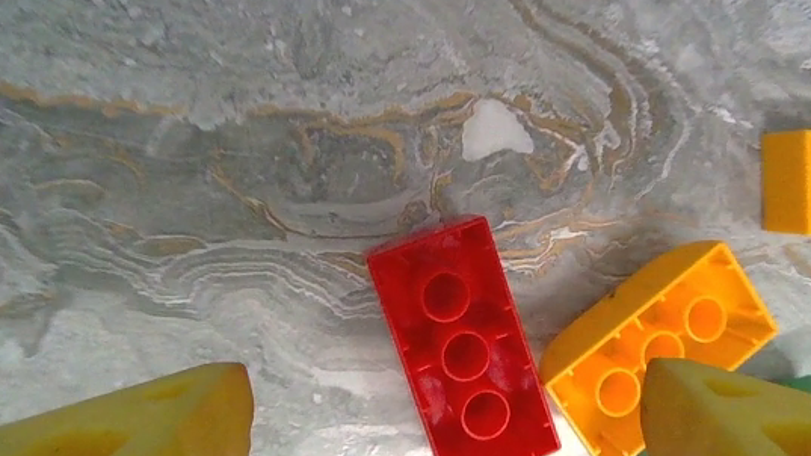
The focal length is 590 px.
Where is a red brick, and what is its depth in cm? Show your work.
Position in the image: (464, 349)
Endpoints: (406, 376), (524, 334)
Size in pixels = √((524 - 406)² + (376 - 334)²) = 125 px
Actual size ≈ 3.2 cm
Depth = focal length × actual size / size in pixels = 590 × 3.2 / 125 = 15.1 cm
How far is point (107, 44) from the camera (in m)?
0.154
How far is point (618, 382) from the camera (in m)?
0.160
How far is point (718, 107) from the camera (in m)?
0.188
